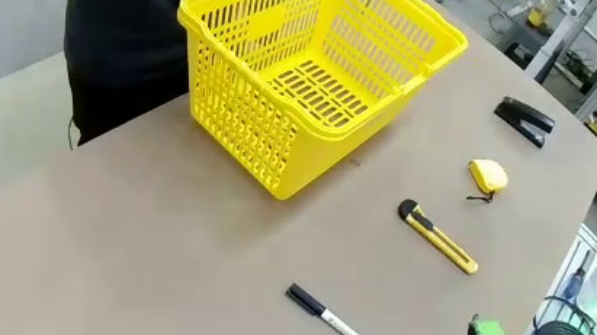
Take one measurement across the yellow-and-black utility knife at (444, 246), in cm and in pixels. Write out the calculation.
Actual span ≈ 14.3 cm
Endpoints: (401, 203), (471, 273)
Span in the image = sqrt((471 - 401)^2 + (273 - 203)^2) = 99 px
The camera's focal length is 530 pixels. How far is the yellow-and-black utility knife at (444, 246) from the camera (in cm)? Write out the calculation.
Distance = focal length * actual span / span in the image = 530 * 14.3 / 99 = 76.6 cm
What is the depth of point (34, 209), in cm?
58.5
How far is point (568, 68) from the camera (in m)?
2.648
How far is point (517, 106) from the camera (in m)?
0.936
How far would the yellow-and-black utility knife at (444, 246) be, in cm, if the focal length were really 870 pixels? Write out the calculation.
Distance = focal length * actual span / span in the image = 870 * 14.3 / 99 = 125.7 cm
